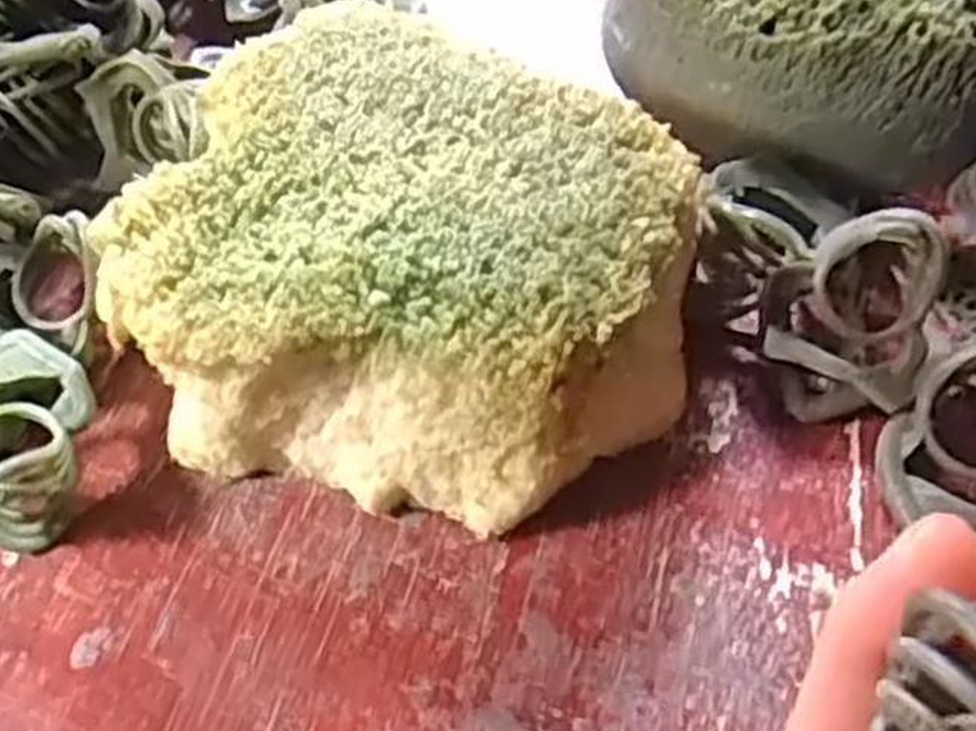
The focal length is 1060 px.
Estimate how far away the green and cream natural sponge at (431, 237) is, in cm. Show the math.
Edges: (89, 241), (697, 241)
Physical span ≈ 12.9 cm
Span in the image = 697 − 89 = 608 px
Depth = focal length × physical span ÷ span in the image = 1060 × 12.9 ÷ 608 = 22.5 cm
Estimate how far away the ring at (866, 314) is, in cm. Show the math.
Edges: (885, 209), (885, 413)
Physical span ≈ 4.1 cm
Span in the image = 413 − 209 = 204 px
Depth = focal length × physical span ÷ span in the image = 1060 × 4.1 ÷ 204 = 21.3 cm
